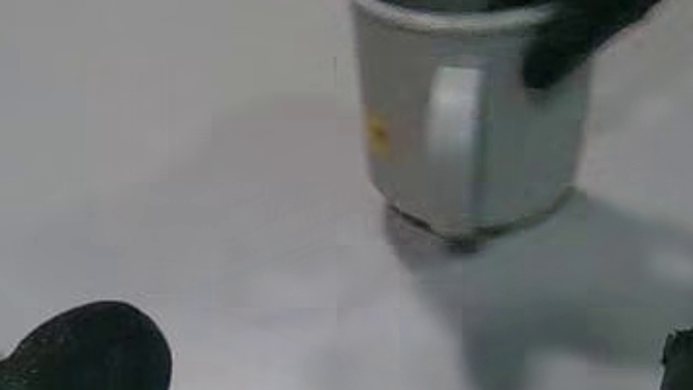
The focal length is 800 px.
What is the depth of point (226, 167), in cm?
36.4
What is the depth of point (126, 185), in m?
0.361
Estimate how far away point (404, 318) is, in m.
0.292
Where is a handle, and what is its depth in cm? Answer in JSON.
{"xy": [451, 138], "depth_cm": 24.0}
